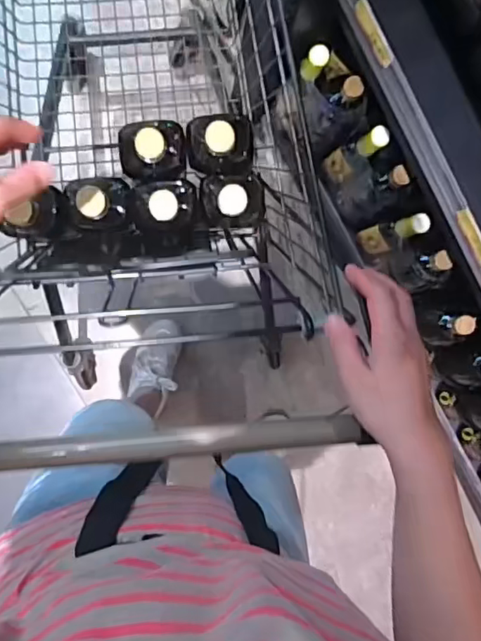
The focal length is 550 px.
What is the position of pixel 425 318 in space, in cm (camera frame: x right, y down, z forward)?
(36.2, -0.3, 109.9)

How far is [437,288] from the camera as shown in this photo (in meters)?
1.057

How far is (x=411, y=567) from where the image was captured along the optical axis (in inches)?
16.10

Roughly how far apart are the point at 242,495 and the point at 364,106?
0.763 m

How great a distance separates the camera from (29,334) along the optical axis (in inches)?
50.36

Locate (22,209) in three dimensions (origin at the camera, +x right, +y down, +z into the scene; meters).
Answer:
(-0.254, -0.128, 0.638)

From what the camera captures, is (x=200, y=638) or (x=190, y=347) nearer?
(x=200, y=638)

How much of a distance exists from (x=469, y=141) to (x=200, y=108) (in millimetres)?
420

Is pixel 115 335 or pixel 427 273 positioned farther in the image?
pixel 115 335

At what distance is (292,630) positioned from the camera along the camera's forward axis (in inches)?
9.58

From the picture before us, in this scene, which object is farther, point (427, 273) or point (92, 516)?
point (427, 273)

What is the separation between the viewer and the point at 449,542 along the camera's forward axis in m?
0.401

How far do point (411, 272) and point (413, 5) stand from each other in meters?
0.431

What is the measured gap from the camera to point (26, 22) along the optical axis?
846 millimetres

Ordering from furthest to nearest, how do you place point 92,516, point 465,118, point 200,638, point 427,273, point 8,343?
1. point 8,343
2. point 427,273
3. point 465,118
4. point 92,516
5. point 200,638

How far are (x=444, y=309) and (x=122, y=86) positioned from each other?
0.696m

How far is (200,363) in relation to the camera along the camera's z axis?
1.297 m

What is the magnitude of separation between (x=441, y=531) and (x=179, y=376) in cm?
94.6

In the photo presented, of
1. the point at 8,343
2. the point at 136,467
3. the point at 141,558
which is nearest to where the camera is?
the point at 141,558

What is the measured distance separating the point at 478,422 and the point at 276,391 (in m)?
0.458

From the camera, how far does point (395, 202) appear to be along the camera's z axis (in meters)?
1.050

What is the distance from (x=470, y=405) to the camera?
109.9 cm

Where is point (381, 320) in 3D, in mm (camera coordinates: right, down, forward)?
(110, 0, 436)
